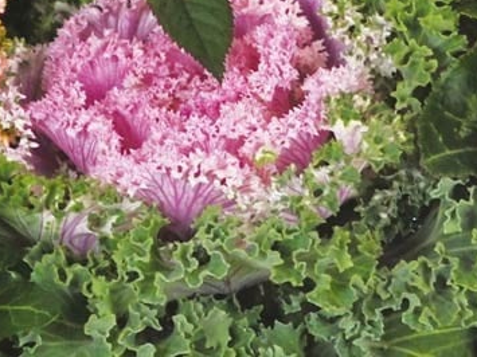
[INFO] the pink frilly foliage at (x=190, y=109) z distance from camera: 73.5 centimeters
